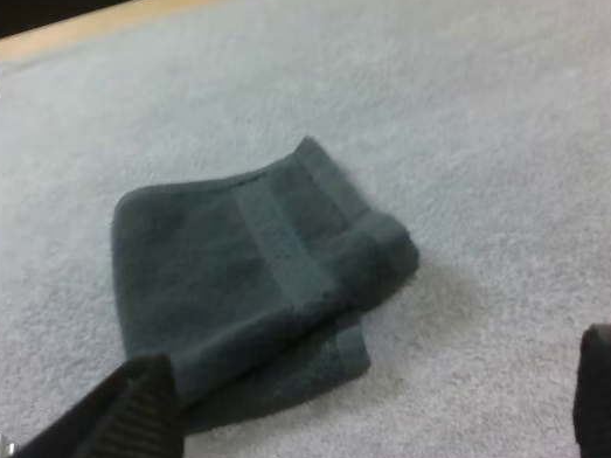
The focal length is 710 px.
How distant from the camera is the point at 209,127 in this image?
51.1 centimetres

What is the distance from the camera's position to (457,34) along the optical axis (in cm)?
52.3

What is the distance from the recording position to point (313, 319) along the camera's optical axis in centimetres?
37.0

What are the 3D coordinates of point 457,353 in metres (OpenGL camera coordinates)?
(0.075, -0.062, -0.351)

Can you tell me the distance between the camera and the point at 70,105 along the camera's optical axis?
56.2 cm

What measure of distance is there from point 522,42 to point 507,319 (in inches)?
9.24

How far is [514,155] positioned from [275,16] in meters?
0.25

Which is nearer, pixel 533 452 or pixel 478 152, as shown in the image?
pixel 533 452

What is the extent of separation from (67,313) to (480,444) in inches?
9.62

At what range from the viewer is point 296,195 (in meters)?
0.44

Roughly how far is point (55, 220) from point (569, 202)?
32.5cm

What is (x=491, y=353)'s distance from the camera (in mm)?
347

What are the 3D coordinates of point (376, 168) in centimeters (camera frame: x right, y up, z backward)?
(4.5, 3.8, -44.9)

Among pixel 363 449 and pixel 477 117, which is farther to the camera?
pixel 477 117

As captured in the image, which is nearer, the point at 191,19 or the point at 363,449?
the point at 363,449

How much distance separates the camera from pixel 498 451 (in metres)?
0.31

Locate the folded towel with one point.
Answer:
(252, 276)

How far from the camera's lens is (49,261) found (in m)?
0.45
